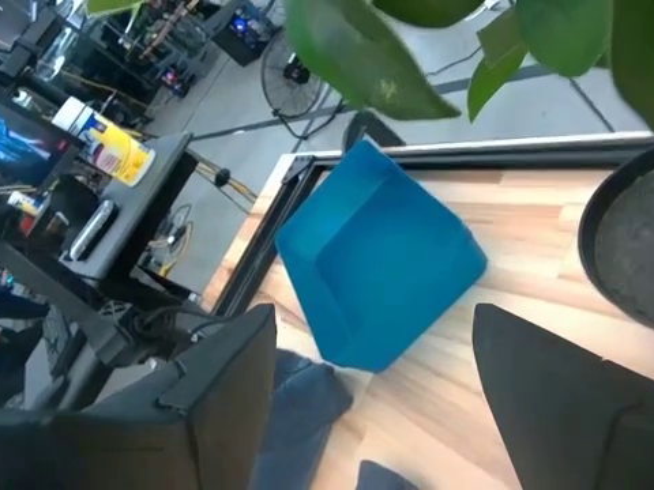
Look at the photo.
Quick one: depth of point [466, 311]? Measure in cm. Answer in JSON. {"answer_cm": 41.4}
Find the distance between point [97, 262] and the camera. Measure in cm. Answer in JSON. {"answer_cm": 97.6}
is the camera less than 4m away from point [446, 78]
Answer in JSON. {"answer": true}
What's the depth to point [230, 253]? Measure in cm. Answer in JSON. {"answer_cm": 84.1}
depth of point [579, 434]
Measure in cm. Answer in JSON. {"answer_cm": 6.7}
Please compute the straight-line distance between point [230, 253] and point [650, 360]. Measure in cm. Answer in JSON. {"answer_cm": 68.4}
